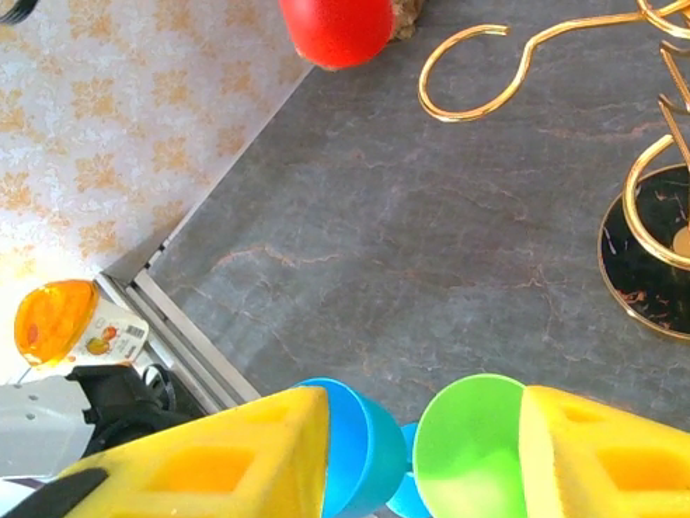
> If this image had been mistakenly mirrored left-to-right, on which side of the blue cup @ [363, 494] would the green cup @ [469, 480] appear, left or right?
Left
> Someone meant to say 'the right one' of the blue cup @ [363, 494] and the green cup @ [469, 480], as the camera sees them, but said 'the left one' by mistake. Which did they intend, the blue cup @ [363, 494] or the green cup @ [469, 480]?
The green cup
